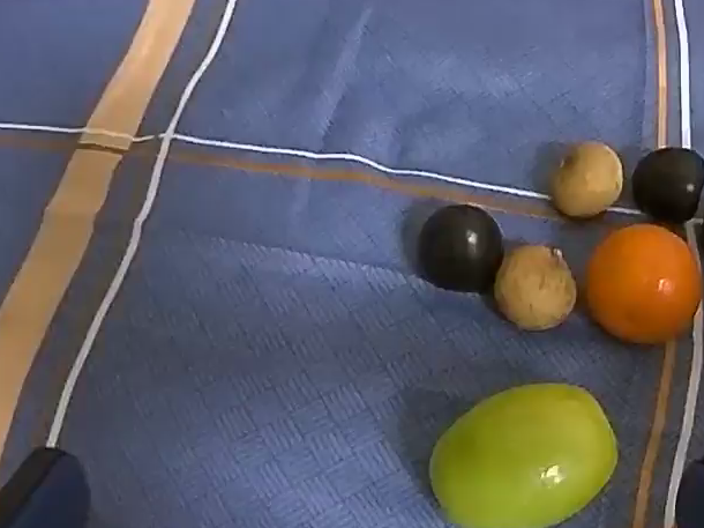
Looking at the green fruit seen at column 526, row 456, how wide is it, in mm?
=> Something like 49 millimetres.
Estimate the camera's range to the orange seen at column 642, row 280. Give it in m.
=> Close to 0.19 metres.
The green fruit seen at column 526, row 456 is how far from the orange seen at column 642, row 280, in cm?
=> Looks like 6 centimetres.
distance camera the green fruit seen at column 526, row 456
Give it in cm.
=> Maybe 17 centimetres.
